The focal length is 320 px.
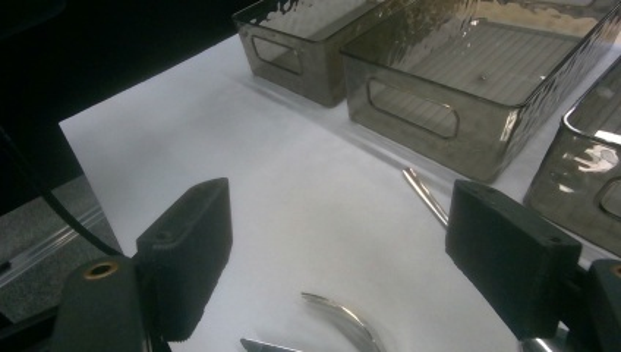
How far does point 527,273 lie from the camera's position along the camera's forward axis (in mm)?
69

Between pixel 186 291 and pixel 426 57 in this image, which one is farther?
pixel 426 57

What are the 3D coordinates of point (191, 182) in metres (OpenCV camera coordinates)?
(-0.115, 0.005, 0.310)

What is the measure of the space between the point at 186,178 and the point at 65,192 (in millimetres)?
1378

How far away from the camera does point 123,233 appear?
28.2 centimetres

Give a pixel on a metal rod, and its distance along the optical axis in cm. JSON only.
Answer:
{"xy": [426, 195], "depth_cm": 25.2}

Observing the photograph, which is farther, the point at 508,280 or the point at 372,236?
the point at 372,236

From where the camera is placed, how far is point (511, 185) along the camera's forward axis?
0.24m

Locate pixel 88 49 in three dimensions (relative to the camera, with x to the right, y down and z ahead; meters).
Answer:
(-0.722, -0.419, 1.031)

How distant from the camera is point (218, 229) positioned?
0.284ft

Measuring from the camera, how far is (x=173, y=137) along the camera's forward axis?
364 mm

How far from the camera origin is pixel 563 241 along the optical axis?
0.07m

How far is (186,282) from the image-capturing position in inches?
2.64

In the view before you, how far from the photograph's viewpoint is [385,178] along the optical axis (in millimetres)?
272

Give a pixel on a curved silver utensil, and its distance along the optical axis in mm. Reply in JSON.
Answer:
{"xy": [349, 314], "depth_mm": 203}

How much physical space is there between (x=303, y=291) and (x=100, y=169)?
0.907 ft

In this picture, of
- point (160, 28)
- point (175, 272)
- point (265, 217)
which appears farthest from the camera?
point (160, 28)

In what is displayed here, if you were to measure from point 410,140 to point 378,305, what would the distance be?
143mm

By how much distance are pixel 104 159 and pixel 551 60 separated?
50.1 cm
